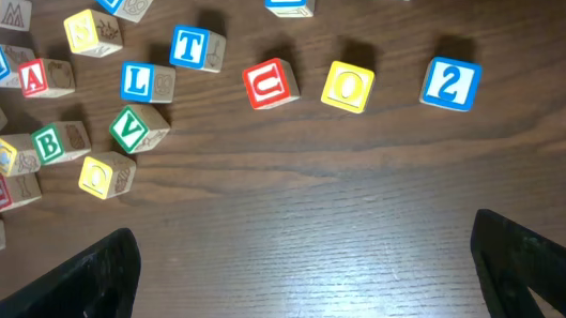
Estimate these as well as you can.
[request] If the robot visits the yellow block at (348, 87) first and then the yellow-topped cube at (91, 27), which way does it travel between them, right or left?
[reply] left
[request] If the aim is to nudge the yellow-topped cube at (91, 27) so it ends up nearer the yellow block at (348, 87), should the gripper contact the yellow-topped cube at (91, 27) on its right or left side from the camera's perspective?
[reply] left
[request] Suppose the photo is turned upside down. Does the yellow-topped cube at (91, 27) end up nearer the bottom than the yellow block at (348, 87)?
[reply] yes
